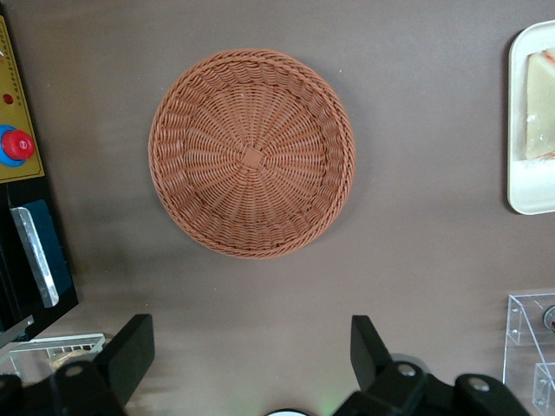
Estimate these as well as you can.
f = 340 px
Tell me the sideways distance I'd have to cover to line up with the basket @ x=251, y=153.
2.8 centimetres to the left

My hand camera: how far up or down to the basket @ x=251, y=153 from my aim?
8.2 centimetres up

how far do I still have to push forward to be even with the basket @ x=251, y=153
Approx. 36.6 centimetres

